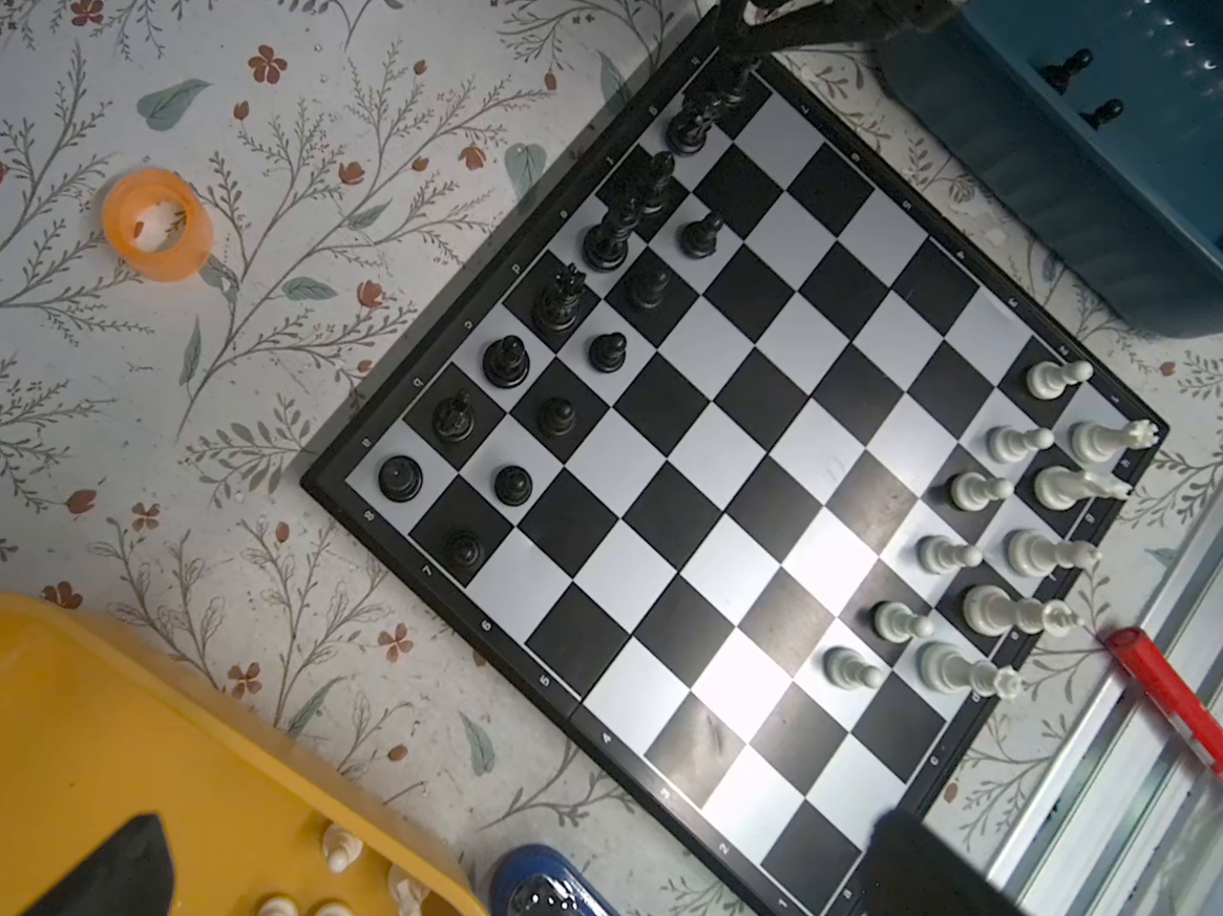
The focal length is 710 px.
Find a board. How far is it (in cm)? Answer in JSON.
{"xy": [700, 551], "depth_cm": 30.0}
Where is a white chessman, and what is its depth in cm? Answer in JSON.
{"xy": [1099, 442], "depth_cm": 31.6}
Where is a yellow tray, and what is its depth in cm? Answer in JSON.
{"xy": [1, 726], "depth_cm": 27.6}
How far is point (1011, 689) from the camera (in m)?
0.267
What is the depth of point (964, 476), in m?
0.312
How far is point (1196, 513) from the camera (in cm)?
34.4
